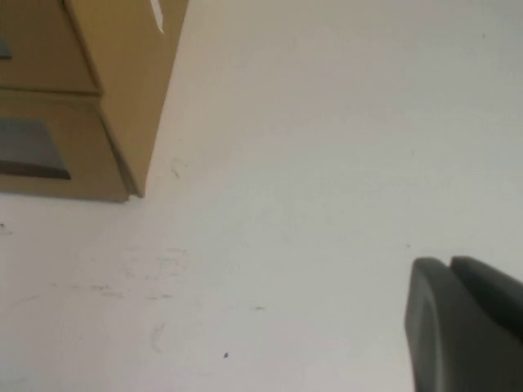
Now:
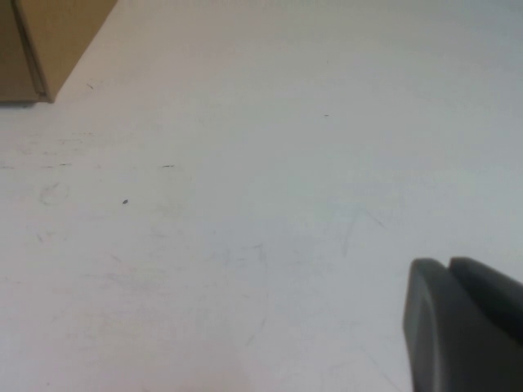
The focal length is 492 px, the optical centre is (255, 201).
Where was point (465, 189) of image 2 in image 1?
out of view
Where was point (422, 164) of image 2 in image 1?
hidden
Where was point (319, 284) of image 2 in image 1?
out of view
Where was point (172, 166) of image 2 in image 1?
[262, 305]
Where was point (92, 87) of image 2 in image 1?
[177, 173]
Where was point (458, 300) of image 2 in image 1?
on the gripper
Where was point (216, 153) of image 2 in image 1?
[302, 288]
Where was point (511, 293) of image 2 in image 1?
on the gripper
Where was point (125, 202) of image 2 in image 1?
[226, 355]
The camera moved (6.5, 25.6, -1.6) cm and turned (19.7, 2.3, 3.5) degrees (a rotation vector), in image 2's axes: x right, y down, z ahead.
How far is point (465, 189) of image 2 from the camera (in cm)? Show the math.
Match in image 1: out of view, so can't triangulate
Depth ≈ 36.1 cm
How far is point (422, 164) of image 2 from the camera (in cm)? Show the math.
Match in image 1: hidden, so can't triangulate
Depth ≈ 38.5 cm
